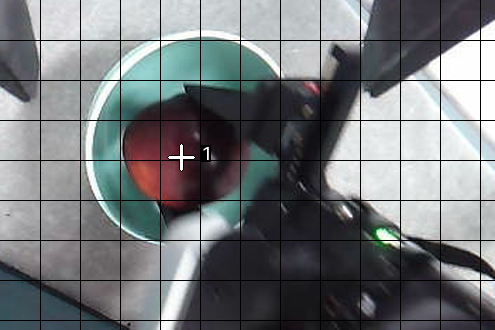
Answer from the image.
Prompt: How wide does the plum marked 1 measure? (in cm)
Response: Roughly 6.2 cm.

